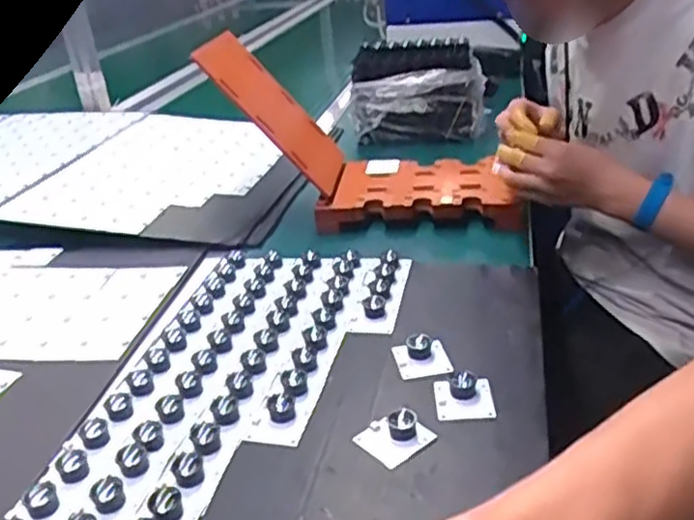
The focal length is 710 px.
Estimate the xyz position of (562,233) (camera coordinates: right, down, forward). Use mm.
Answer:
(312, -39, 1023)

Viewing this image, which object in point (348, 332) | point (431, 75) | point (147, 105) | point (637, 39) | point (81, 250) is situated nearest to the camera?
point (348, 332)

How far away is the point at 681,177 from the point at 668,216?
3.26 inches

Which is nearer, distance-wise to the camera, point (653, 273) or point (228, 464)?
point (228, 464)

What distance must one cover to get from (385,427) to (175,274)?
36.6cm

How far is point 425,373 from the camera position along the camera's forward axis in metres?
0.59

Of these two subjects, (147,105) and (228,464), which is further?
(147,105)

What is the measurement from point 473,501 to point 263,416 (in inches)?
7.12

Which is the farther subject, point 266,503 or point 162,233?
point 162,233

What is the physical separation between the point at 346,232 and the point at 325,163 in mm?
97

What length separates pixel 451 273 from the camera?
2.449ft

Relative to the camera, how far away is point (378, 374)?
60.2 centimetres

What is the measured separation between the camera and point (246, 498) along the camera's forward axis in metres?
0.49

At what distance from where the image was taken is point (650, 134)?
2.637ft

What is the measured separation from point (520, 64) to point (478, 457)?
109.0 cm

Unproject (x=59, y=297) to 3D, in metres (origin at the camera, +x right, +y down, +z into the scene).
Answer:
(-0.319, 0.041, 0.783)

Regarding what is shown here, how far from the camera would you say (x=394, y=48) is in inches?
44.63

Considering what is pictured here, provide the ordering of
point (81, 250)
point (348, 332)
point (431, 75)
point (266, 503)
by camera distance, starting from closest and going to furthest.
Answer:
point (266, 503) → point (348, 332) → point (81, 250) → point (431, 75)

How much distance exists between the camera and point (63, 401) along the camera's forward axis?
23.93 inches

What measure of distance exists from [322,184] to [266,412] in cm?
37.2

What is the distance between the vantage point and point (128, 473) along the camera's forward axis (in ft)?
1.67

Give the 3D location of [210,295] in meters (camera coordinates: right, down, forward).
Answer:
(-0.140, 0.036, 0.722)

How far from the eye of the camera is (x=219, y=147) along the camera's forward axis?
44.73 inches
